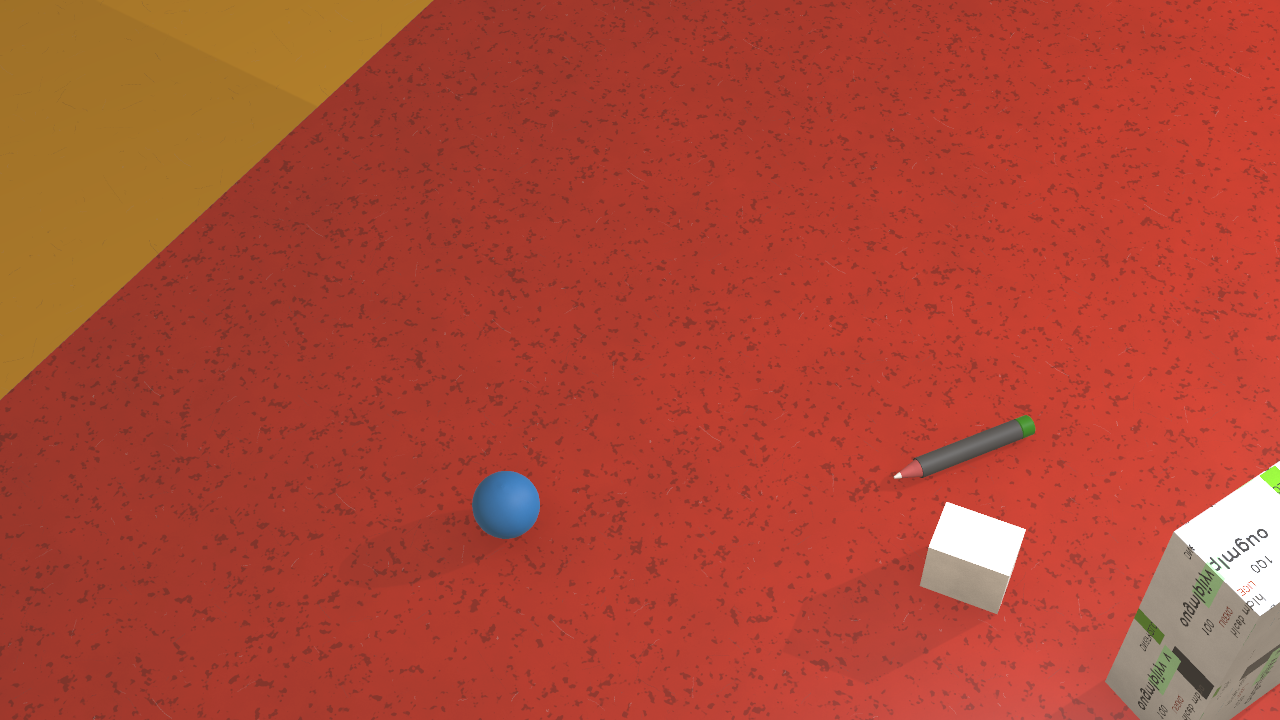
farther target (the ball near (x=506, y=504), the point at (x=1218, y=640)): the ball near (x=506, y=504)
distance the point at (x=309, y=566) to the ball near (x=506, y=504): 13.5cm
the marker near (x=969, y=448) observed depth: 104.4cm
